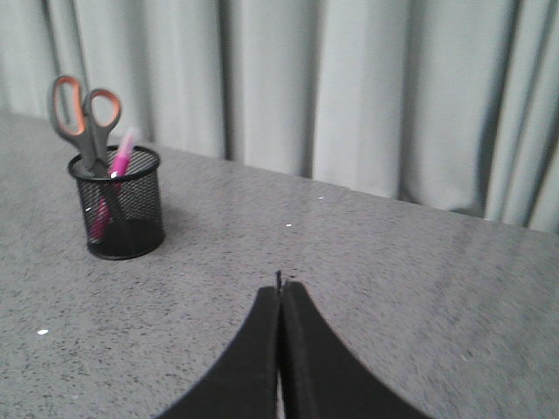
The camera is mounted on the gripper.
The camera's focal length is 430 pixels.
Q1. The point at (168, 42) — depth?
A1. 26.3 in

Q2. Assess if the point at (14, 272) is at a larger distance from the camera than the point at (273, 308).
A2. yes

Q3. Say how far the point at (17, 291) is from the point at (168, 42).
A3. 17.0 in

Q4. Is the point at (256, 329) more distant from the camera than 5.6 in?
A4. no

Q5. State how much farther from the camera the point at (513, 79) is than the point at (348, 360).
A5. 16.7 in

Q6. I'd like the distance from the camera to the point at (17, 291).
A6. 15.7 in

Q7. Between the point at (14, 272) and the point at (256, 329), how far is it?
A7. 16.7 in

